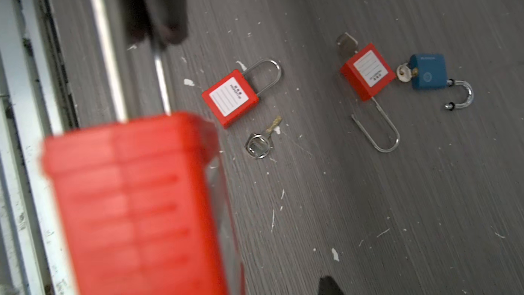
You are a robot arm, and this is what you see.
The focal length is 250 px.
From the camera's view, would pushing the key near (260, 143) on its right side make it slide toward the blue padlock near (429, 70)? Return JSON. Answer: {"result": "no"}
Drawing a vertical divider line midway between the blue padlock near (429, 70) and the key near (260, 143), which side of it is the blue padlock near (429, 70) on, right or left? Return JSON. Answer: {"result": "right"}
